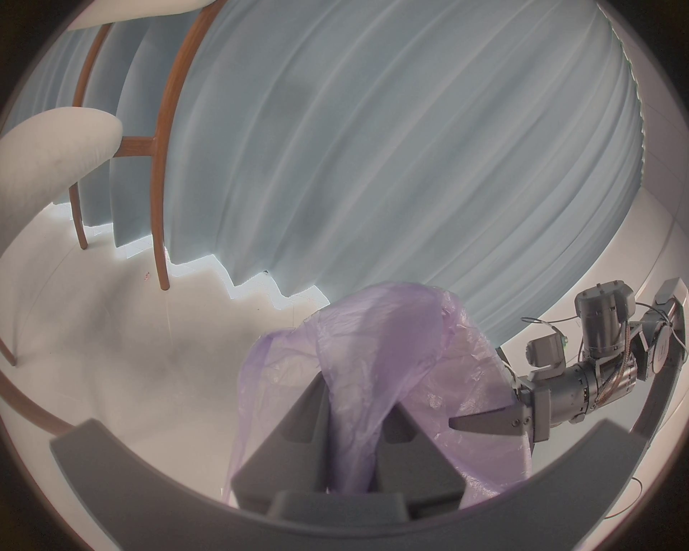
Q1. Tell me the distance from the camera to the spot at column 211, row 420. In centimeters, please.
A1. about 28.0 cm

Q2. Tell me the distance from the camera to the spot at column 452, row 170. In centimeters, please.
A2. about 39.6 cm

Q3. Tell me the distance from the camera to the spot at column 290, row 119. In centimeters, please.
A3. about 27.9 cm

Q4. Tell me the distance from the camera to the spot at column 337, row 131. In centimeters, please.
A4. about 35.1 cm

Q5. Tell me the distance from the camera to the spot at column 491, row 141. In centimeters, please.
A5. about 32.4 cm

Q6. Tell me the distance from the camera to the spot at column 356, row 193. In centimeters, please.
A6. about 38.4 cm

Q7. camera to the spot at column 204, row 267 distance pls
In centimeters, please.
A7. about 51.3 cm

